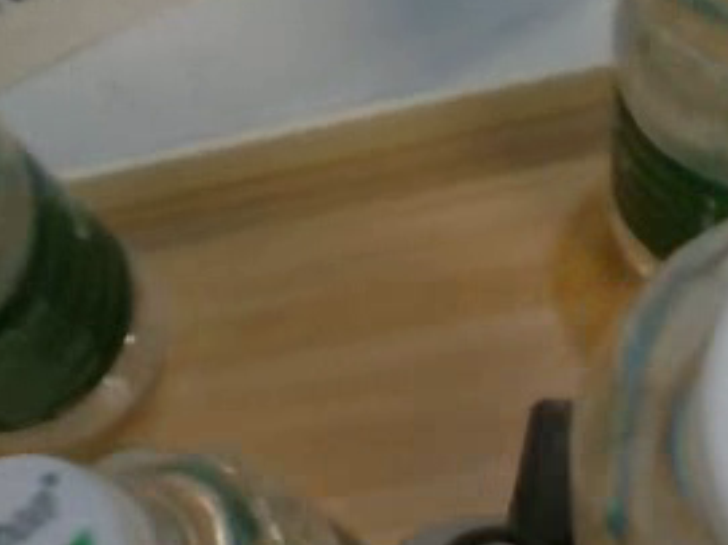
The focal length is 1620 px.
1. Find the depth of pixel x=229, y=441.
[1] 17 inches
[2] 4 inches
[3] 8 inches
[4] 2 inches
1
2. Find the depth of pixel x=14, y=371.
[1] 10 inches
[2] 14 inches
2
3. Find the depth of pixel x=157, y=543.
[1] 9 inches
[2] 20 inches
1
4. Find the depth of pixel x=377, y=358.
[1] 12 inches
[2] 17 inches
2
5. Find the depth of pixel x=331, y=57.
[1] 18 inches
[2] 32 inches
[3] 10 inches
[4] 6 inches
1
